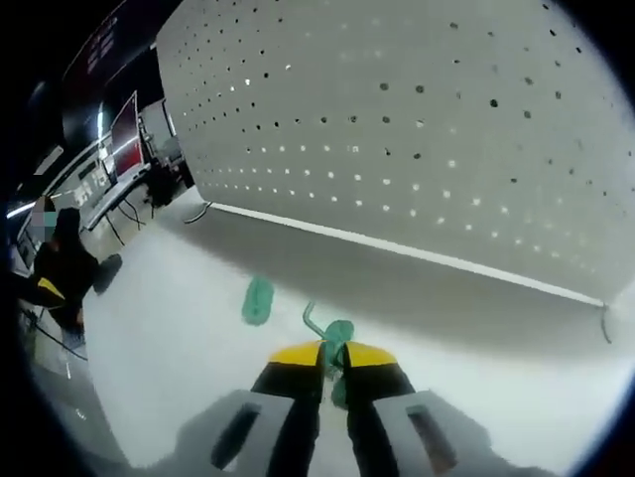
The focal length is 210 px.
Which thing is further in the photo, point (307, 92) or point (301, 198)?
point (301, 198)

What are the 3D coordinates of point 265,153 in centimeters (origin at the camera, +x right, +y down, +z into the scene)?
(-7.0, -9.7, 20.2)

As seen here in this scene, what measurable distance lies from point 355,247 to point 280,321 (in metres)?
0.11

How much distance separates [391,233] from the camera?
0.20 m

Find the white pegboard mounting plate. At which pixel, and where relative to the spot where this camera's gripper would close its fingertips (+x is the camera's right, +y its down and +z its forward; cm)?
(417, 129), offset (4.9, -13.6, -0.5)

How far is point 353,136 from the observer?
5.90 inches

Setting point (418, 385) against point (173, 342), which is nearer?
point (418, 385)

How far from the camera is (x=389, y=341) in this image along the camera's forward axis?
0.14m

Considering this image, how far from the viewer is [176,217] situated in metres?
0.35

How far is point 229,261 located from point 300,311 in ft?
0.38

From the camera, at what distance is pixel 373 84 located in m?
0.11

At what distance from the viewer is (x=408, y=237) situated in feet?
0.62

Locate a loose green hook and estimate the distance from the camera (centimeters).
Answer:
(258,300), 18.1 centimeters

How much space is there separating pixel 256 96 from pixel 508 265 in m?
0.29

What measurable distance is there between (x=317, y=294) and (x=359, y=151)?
0.13 meters

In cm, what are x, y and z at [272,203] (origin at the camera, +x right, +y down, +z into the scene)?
(-7.3, -5.1, 25.3)

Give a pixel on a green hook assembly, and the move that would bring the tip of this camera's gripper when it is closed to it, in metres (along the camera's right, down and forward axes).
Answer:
(339, 336), offset (-0.004, 0.014, 0.020)

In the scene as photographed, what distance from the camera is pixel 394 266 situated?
195mm

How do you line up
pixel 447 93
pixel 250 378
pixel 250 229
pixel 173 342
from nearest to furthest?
pixel 447 93
pixel 250 378
pixel 173 342
pixel 250 229

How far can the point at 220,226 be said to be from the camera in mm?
291
